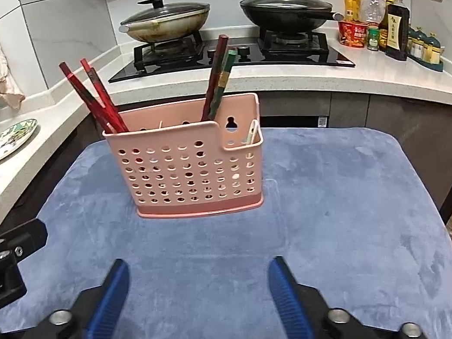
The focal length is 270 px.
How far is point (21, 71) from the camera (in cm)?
64.5
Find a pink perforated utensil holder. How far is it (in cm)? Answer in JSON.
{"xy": [186, 168], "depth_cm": 32.3}
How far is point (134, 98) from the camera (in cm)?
68.5
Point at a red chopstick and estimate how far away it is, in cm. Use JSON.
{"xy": [111, 109], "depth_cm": 32.2}
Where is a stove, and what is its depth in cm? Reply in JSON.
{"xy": [191, 53], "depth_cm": 82.8}
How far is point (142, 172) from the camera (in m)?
0.333
